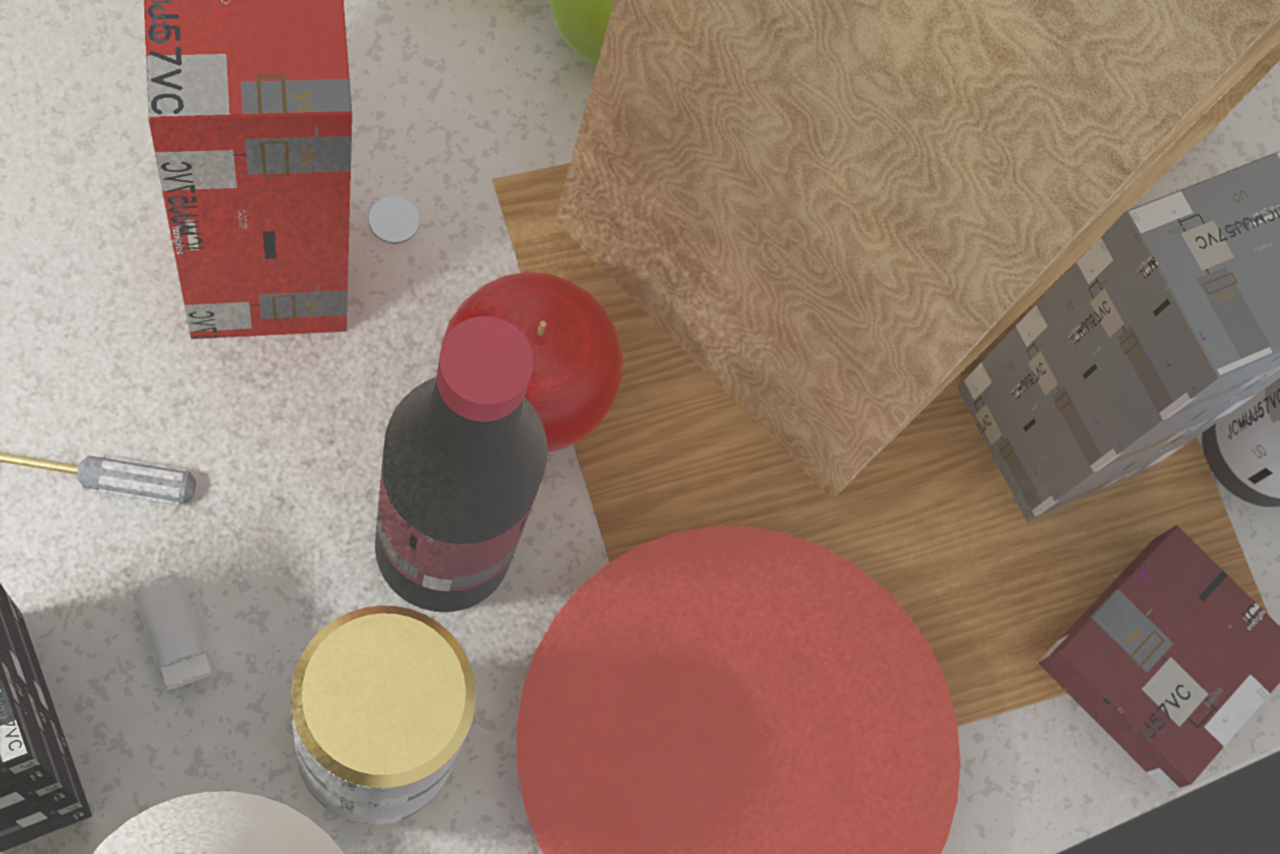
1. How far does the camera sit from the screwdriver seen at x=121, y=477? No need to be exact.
From the lens, the screwdriver seen at x=121, y=477 is about 31 inches away.
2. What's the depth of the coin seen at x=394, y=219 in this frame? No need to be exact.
The coin seen at x=394, y=219 is at a depth of 33 inches.
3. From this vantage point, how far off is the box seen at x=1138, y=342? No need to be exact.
In this image, the depth of the box seen at x=1138, y=342 is roughly 28 inches.
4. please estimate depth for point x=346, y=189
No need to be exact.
The distance between the lens and point x=346, y=189 is 27 inches.
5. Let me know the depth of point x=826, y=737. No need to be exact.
Point x=826, y=737 sits 31 inches from the camera.
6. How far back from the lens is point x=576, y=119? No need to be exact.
In this image, the depth of point x=576, y=119 is roughly 35 inches.
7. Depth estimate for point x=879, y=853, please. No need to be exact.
The distance between the lens and point x=879, y=853 is 31 inches.
